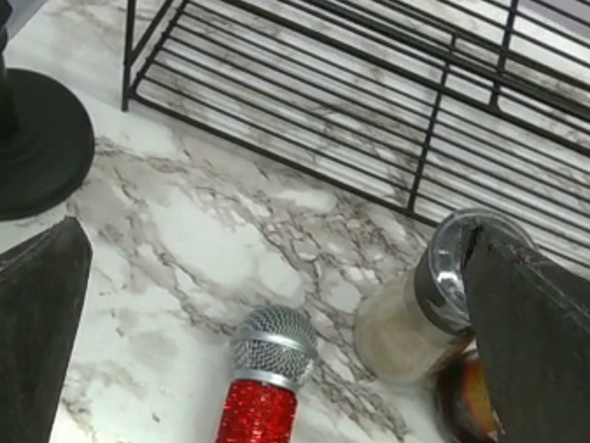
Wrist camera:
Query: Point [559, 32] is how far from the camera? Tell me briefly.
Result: About 600 mm from the camera.
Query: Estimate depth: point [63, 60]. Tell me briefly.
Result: Roughly 486 mm.
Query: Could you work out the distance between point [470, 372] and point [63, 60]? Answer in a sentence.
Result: I get 346 mm.
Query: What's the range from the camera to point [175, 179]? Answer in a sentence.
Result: It's 467 mm away.
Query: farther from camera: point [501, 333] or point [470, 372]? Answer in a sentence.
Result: The more distant is point [470, 372].
